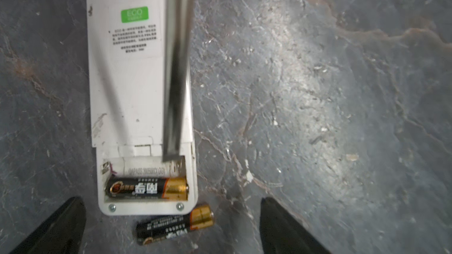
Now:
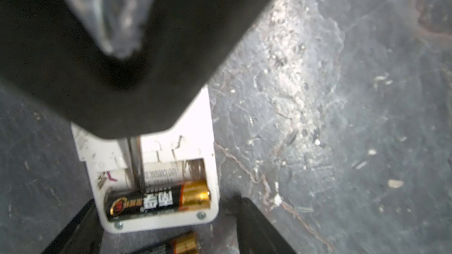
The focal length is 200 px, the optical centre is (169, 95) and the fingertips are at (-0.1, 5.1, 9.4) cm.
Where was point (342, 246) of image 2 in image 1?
[316, 221]
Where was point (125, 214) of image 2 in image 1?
[121, 193]
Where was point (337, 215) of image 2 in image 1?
[306, 189]
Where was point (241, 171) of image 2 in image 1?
[215, 151]
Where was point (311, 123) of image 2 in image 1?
[267, 107]
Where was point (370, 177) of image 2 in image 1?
[328, 152]
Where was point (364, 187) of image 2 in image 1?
[324, 161]
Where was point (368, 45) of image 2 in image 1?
[301, 44]
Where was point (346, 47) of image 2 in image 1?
[284, 47]
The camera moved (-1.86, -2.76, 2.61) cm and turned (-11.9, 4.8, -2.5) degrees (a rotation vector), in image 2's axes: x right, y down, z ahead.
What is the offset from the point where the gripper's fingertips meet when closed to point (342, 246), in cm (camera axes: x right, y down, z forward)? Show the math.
In image 1: (316, 221)
Lens distortion: small
Corrected for the turn = (316, 221) rotated by (11.9, -4.8, 2.5) degrees = (275, 169)
Disparity in y = 169 - 246 = -77 px
Pixels from centre = 169 - 95 = 74 px
Depth = (focal length * move down - pixels from centre * move ahead) / disparity = (200 * (-2.76) - 74 * 2.61) / (-77) = (-552 - 193.14) / (-77) = -745.14 / (-77) = 9.7 cm
Right of the camera ~ 8.3 cm
Down from the camera ~ 6.8 cm
Offset = (right, down, depth) - fingertips = (8.3, 6.8, 9.7) - (-0.1, 5.1, 9.4) = (8.4, 1.7, 0.3) cm
Is that point where the fingertips would close? no
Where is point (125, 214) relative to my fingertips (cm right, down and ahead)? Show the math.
In image 1: (121, 193)
Lens distortion: small
Corrected for the turn = (121, 193) rotated by (11.9, -4.8, 2.5) degrees = (104, 145)
Disparity in y = 145 - 214 = -69 px
Pixels from centre = 145 - 95 = 50 px
Depth = (focal length * move down - pixels from centre * move ahead) / disparity = (200 * (-2.76) - 50 * 2.61) / (-69) = (-552 - 130.5) / (-69) = -682.5 / (-69) = 9.9 cm
Right of the camera ~ -2.2 cm
Down from the camera ~ 5.5 cm
Offset = (right, down, depth) - fingertips = (-2.2, 5.5, 9.9) - (-0.1, 5.1, 9.4) = (-2.1, 0.4, 0.5) cm
Is that point where the fingertips would close? maybe
